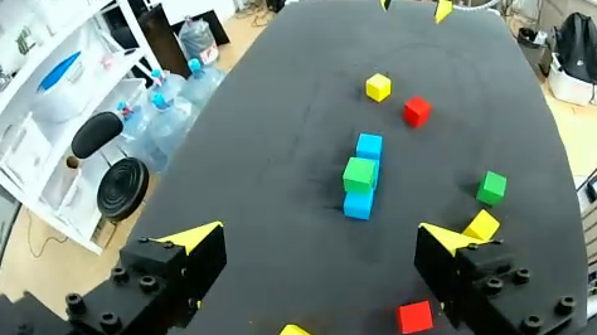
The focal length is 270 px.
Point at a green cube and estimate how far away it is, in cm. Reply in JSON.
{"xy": [359, 174], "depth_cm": 28.7}
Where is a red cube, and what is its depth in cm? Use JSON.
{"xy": [415, 316], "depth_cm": 19.8}
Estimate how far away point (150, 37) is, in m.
1.46
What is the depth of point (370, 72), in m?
0.50
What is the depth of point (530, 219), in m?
0.26
